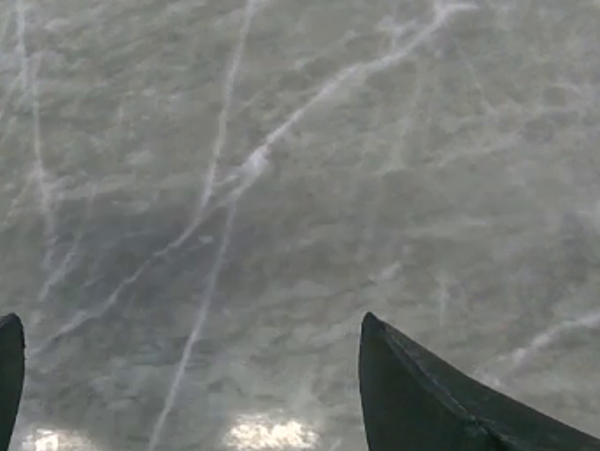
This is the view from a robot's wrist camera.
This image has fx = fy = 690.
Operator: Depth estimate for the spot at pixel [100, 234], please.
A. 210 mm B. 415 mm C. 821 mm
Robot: B.
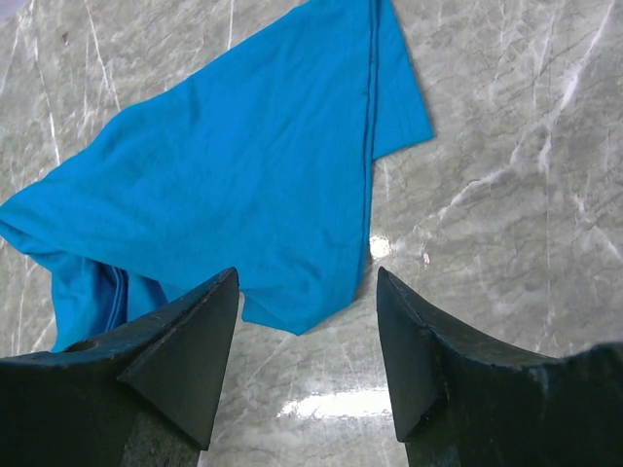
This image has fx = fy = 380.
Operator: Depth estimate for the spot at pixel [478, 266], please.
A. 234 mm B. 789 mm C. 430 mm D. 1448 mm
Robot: A.
